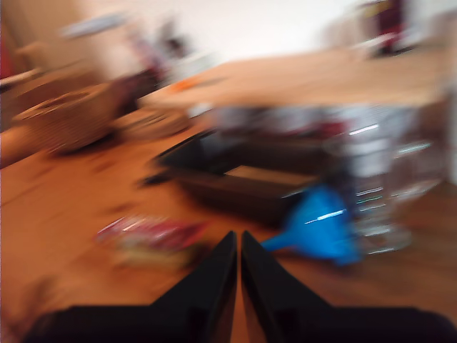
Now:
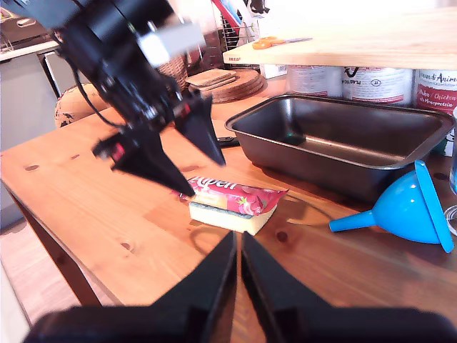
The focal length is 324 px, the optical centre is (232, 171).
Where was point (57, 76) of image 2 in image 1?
out of view
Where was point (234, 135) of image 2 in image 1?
[163, 171]
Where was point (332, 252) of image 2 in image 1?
hidden
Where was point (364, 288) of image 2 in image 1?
hidden
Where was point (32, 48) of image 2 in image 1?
out of view
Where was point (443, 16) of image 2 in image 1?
[334, 56]
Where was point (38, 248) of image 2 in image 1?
out of view
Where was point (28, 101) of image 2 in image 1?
out of view
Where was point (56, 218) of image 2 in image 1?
out of view
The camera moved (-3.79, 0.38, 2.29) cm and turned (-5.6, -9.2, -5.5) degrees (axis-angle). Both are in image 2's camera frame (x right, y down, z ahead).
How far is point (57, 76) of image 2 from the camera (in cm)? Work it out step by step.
Match in image 1: out of view, so can't triangulate
Estimated depth ≈ 195.1 cm
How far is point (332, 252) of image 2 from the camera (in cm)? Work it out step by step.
Match in image 1: hidden, so can't triangulate
Estimated depth ≈ 32.2 cm
